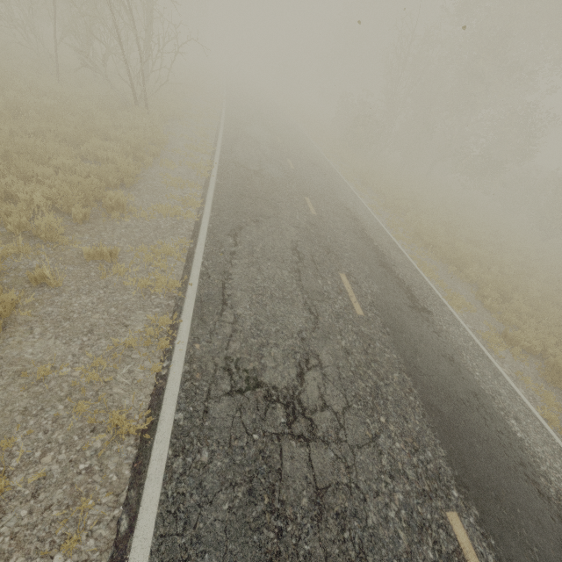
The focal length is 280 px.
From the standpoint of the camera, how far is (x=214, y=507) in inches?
115

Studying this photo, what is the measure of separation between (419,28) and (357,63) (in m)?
9.42

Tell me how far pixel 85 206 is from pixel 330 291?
5968mm

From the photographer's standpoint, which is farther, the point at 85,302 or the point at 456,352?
the point at 456,352

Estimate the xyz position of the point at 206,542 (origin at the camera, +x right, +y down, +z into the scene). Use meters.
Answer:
(-0.71, 2.51, 2.70)

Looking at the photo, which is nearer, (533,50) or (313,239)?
(313,239)

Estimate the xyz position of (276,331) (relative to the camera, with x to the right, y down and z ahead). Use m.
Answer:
(-0.09, 0.91, 5.08)

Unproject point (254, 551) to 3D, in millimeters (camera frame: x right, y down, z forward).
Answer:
(-262, 2639, 2746)

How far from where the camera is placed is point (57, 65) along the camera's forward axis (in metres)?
12.1

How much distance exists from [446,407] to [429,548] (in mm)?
2330

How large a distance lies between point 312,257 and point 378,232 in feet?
16.1

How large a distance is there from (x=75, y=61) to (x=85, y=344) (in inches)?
775

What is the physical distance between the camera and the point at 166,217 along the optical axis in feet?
23.7

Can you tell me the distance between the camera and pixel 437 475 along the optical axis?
3926 mm

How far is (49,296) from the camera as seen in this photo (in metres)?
4.38

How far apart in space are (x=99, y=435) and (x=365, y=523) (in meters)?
3.17

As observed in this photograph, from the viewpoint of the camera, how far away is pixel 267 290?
19.4 ft

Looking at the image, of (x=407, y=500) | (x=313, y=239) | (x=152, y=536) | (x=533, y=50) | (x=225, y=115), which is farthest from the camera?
(x=533, y=50)

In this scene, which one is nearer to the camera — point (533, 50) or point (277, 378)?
point (277, 378)

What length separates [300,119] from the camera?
1288 inches

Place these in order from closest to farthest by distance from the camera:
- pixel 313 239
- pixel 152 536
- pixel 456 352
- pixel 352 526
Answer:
pixel 152 536
pixel 352 526
pixel 456 352
pixel 313 239

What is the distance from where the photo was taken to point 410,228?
13406 millimetres
